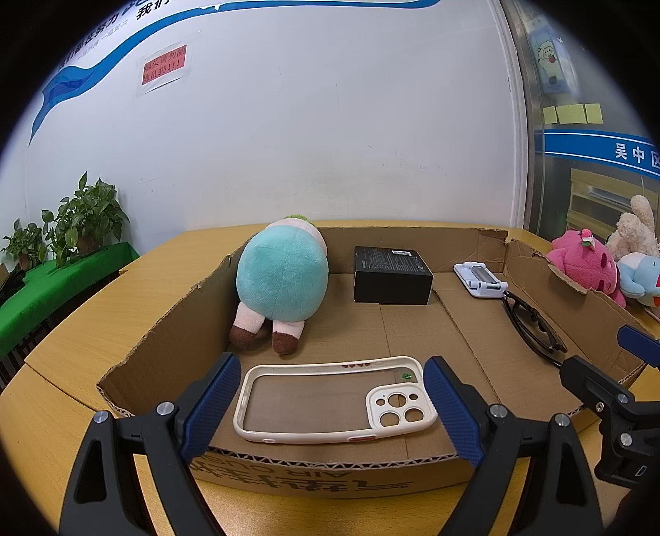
Which is nearer in depth, the spot at pixel column 488, row 125 or the spot at pixel column 133, row 226? Use a full sentence. Out of the spot at pixel column 488, row 125 and the spot at pixel column 133, row 226, closest to the camera is the spot at pixel column 488, row 125.
Please determine how far apart the spot at pixel column 262, row 339 and the spot at pixel column 133, row 226 are. Roughly is fine. Use a full sentence. The distance from the spot at pixel column 262, row 339 to the spot at pixel column 133, row 226 is 40 in.
So how far away from us is the spot at pixel column 192, row 166 in this picture? Roughly is fine. Use a full sentence. The depth of the spot at pixel column 192, row 166 is 29 in.
How far does the spot at pixel column 287, row 430 lie from the point of view of this shot? Roughly is fine. Use a full sentence. Seen from the camera, the spot at pixel column 287, row 430 lies at a depth of 6 in.
Who's closer to the camera, the spot at pixel column 262, row 339 or the spot at pixel column 426, row 480? Use a full sentence. Measured from the camera, the closer of the spot at pixel column 262, row 339 and the spot at pixel column 426, row 480 is the spot at pixel column 426, row 480.
What's the spatial distance between the spot at pixel column 426, row 480 and the spot at pixel column 192, row 166? Roughly is fine. Use a full sentence. The spot at pixel column 426, row 480 and the spot at pixel column 192, row 166 sit about 40 in from each other.
Depth to the spot at pixel column 195, row 390, please. Roughly is fine. Use a full sentence. Looking through the camera, the spot at pixel column 195, row 390 is about 3 in away.
